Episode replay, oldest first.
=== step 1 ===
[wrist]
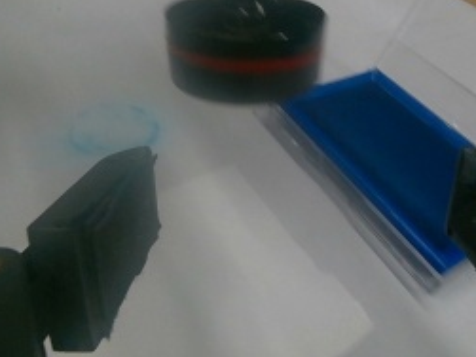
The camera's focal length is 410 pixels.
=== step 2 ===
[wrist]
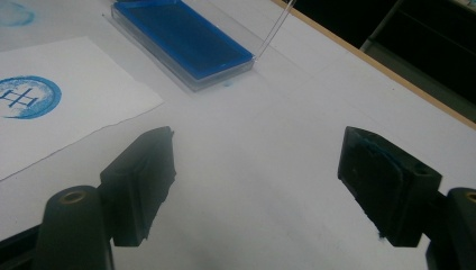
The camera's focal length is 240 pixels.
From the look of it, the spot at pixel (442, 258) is 6.1 cm from the camera.
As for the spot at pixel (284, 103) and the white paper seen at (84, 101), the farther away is the spot at pixel (284, 103).
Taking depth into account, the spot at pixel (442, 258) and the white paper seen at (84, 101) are 21.0 cm apart.
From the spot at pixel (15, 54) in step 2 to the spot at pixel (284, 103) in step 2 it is 23.4 cm.
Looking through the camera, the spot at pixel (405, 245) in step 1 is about 18.6 cm away.
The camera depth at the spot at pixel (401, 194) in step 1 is 20.0 cm.
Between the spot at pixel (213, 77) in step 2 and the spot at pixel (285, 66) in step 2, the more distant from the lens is the spot at pixel (285, 66) in step 2.
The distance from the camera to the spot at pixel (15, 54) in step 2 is 18.9 cm.
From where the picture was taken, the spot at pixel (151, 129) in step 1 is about 24.0 cm away.
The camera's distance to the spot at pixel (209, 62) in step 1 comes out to 12.3 cm.
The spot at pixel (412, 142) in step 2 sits 28.3 cm from the camera.
